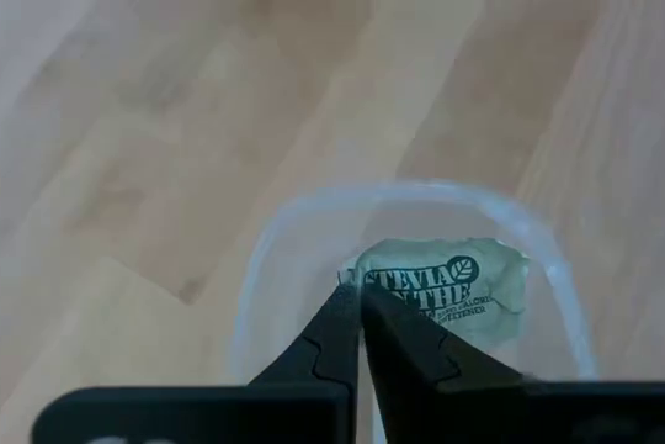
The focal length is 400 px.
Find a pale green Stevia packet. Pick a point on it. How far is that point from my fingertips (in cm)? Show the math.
Where the fingertips would meet: at (356, 295), depth ≈ 11.0 cm
Pale green Stevia packet: at (457, 278), depth ≈ 10.3 cm
Ahead = object depth − fingertip depth = 10.3 − 11.0 = -0.7 cm
Right of the fingertips ≈ 2.5 cm
Down from the fingertips ≈ -0.6 cm
Total distance = √(ahead² + right² + down²) = √((-0.7)² + 2.5² + (-0.6)²) = 2.7 cm
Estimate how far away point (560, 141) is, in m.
0.162
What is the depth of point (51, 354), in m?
0.160
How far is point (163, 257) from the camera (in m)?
0.166
